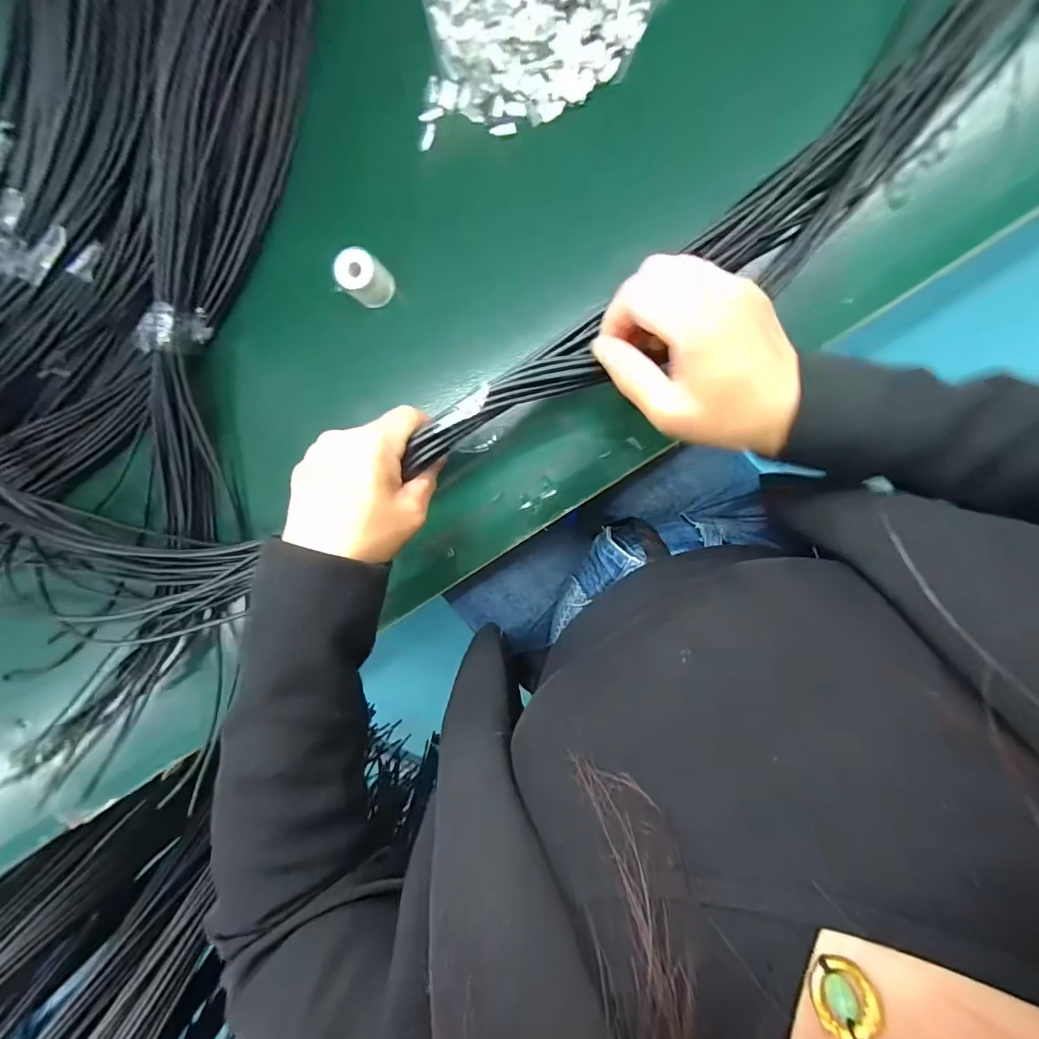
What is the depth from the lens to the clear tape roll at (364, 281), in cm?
34.8
